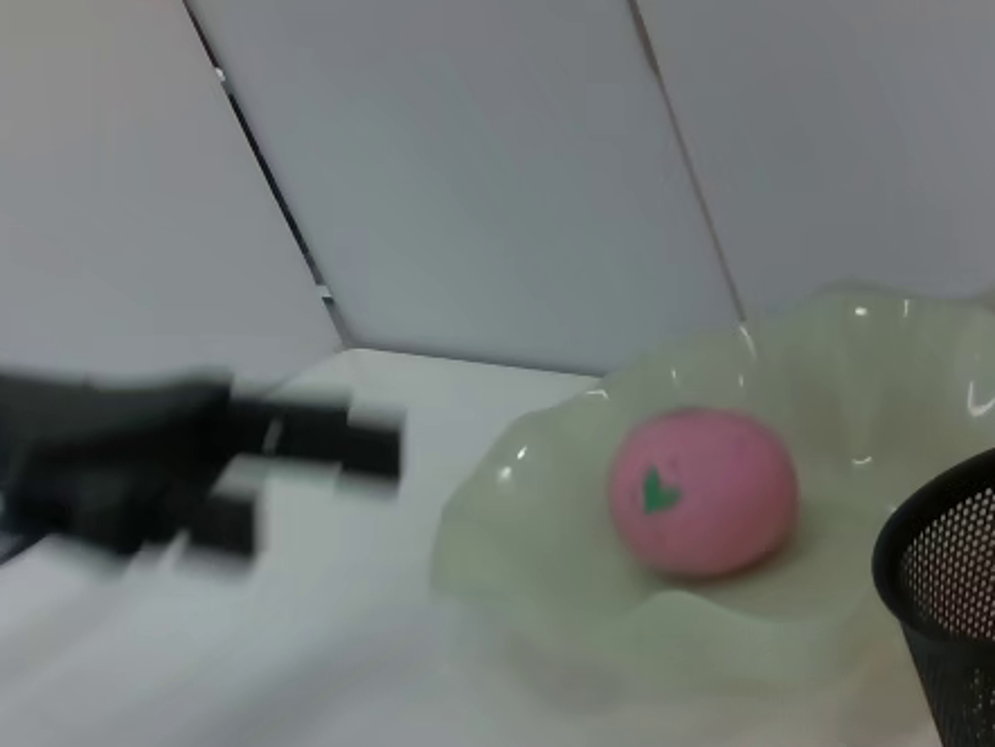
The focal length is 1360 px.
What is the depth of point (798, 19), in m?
0.496
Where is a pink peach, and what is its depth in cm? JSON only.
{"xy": [703, 493], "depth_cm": 48.2}
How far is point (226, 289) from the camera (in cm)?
93.5
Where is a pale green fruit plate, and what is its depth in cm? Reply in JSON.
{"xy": [545, 545], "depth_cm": 53.5}
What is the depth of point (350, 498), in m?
0.741
